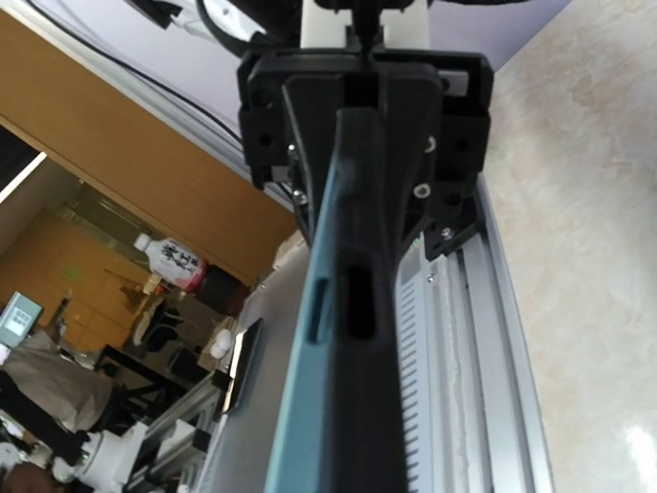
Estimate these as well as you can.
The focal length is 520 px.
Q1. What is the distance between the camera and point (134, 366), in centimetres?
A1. 313.3 centimetres

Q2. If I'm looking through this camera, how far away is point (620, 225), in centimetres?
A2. 32.9 centimetres

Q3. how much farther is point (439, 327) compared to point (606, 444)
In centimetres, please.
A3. 18.3 centimetres

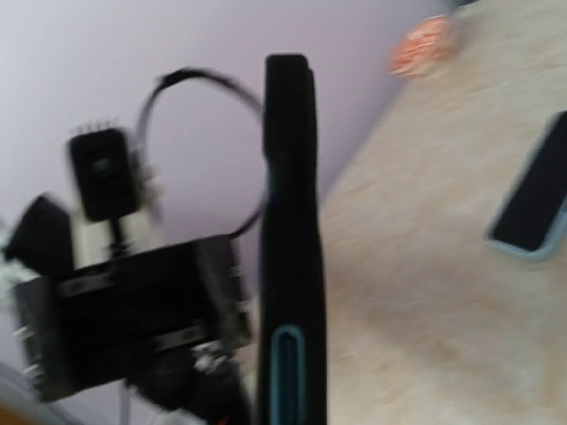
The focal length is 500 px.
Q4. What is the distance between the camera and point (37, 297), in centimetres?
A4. 23.1 centimetres

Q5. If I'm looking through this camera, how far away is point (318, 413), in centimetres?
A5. 7.6 centimetres

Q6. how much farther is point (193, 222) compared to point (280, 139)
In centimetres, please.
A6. 70.3 centimetres

